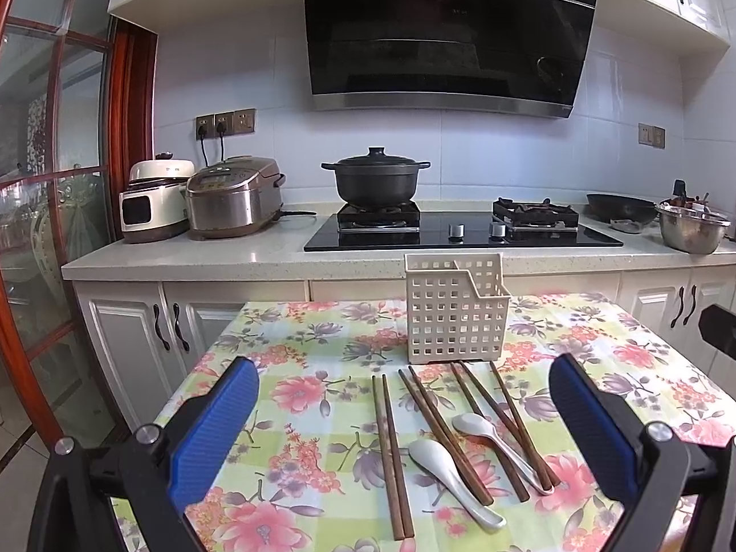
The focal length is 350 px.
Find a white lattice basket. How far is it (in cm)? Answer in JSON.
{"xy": [458, 298], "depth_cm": 46.8}
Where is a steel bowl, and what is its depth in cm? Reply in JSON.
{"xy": [692, 231], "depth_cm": 71.2}
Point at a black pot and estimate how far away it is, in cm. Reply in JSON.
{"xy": [375, 179], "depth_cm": 86.1}
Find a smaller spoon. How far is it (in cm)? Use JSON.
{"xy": [426, 453], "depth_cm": 31.8}
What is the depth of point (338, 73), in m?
0.97
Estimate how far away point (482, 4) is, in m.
0.82
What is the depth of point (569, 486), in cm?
26.9
